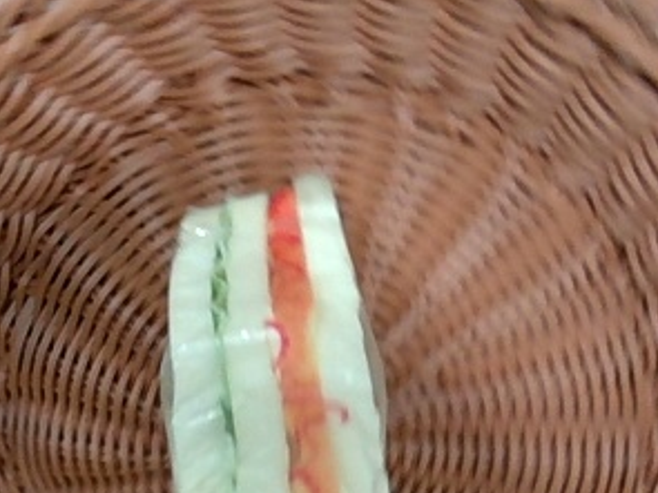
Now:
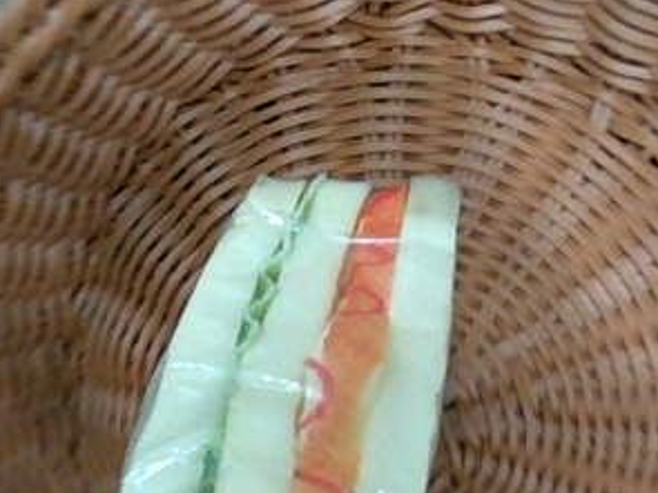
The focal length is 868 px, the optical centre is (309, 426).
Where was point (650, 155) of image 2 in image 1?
[456, 134]
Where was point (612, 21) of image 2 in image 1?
[383, 33]
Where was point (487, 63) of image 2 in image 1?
[294, 99]
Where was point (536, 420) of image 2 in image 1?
[440, 392]
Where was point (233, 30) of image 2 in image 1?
[64, 135]
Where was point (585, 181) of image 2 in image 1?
[411, 174]
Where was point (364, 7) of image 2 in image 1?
[173, 84]
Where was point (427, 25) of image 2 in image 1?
[232, 83]
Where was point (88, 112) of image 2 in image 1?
out of view
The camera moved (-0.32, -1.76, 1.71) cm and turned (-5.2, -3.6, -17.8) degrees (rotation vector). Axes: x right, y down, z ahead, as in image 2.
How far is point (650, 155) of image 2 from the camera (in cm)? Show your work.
Same point in image 1: (456, 134)
Lens distortion: small
Without the rotation = (456, 134) rotated by (5.2, 3.6, 17.8) degrees = (617, 111)
Shift in y = 111 − 155 = -44 px
Pixels from centre = 111 − 426 = -315 px
Depth = (focal length × move down − pixels from centre × move ahead) / shift = (868 × (-1.76) − (-315) × 1.71) / (-44) = (-1527.68 − (-538.65)) / (-44) = -989.03 / (-44) = 22.5 cm
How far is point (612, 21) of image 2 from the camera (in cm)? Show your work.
Same point in image 1: (383, 33)
Lens distortion: small
Without the rotation = (383, 33) rotated by (5.2, 3.6, 17.8) degrees = (579, -17)
Shift in y = -17 − 21 = -38 px
Pixels from centre = -17 − 426 = -443 px
Depth = (focal length × move down − pixels from centre × move ahead) / shift = (868 × (-1.76) − (-443) × 1.71) / (-38) = (-1527.68 − (-757.53)) / (-38) = -770.15 / (-38) = 20.3 cm
